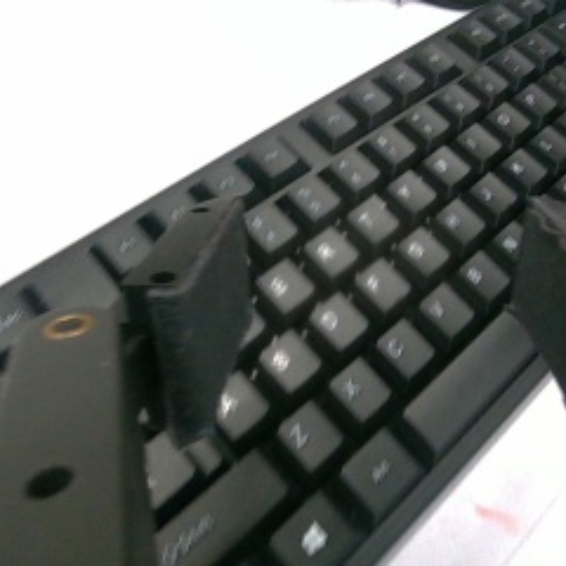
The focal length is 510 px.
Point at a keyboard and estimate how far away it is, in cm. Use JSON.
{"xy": [531, 104], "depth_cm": 20.5}
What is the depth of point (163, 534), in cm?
12.3
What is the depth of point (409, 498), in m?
0.138
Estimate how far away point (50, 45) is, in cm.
22.0
